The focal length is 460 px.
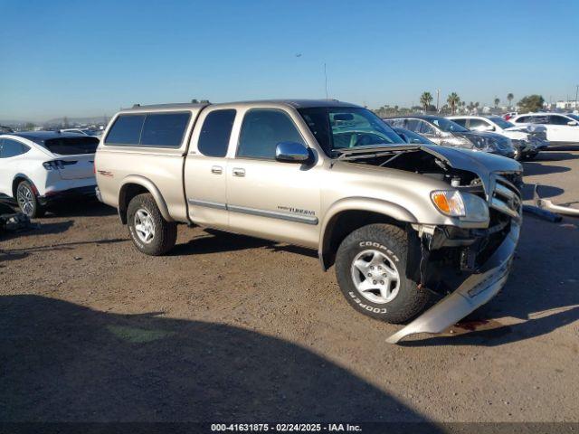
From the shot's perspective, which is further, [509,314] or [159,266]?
[159,266]

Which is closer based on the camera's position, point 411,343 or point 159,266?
point 411,343

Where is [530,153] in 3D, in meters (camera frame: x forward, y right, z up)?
(16.67, 8.69, 2.30)

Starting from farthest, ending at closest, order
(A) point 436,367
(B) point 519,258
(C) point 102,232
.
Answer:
1. (C) point 102,232
2. (B) point 519,258
3. (A) point 436,367

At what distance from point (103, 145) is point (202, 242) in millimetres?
2008

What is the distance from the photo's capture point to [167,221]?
6.01 meters

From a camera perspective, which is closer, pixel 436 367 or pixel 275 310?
pixel 436 367

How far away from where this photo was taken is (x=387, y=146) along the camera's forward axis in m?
4.67

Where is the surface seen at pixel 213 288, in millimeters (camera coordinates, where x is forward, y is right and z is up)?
(5047, -834, -785)

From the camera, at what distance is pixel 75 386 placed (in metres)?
3.29

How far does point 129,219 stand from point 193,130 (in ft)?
5.58

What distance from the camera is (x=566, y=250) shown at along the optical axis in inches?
235

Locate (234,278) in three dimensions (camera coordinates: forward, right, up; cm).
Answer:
(537, -63, -71)

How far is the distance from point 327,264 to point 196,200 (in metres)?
1.93

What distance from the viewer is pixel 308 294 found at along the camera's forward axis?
4.84 m

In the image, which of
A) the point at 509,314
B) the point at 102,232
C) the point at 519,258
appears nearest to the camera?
the point at 509,314

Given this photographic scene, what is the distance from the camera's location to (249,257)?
611 cm

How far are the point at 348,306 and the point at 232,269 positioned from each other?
173 centimetres

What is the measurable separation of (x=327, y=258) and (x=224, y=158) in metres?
1.68

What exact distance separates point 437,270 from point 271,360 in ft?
5.01

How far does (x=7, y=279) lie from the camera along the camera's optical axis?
5590 mm

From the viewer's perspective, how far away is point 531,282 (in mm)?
4887

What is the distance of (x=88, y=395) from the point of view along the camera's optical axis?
3170mm
